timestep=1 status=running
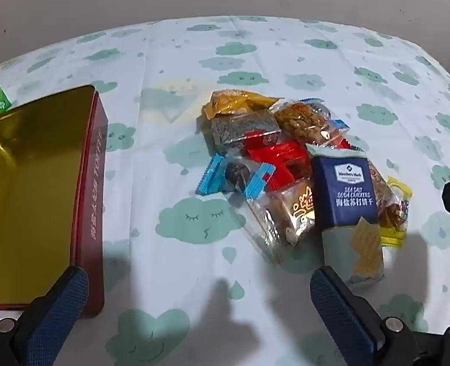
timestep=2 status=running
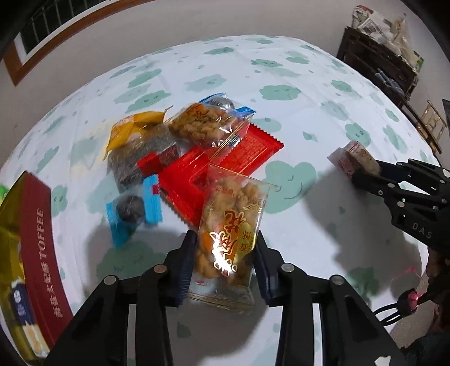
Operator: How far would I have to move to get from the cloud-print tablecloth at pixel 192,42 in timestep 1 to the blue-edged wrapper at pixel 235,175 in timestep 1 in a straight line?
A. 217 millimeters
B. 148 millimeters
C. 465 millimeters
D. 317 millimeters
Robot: D. 317 millimeters
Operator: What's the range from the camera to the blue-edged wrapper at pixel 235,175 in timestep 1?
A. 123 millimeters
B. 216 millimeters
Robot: B. 216 millimeters
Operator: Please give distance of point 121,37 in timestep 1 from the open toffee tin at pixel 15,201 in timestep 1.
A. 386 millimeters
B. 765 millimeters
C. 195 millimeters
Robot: A. 386 millimeters
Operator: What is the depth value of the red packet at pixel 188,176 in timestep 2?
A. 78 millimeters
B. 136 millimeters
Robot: B. 136 millimeters
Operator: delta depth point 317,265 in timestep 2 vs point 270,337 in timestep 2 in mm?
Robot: 24 millimeters
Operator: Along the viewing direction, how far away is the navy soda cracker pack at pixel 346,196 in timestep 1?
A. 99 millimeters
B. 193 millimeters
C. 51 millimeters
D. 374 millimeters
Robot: B. 193 millimeters
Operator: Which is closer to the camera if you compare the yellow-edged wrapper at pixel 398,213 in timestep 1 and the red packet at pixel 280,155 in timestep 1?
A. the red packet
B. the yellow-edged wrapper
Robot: B. the yellow-edged wrapper
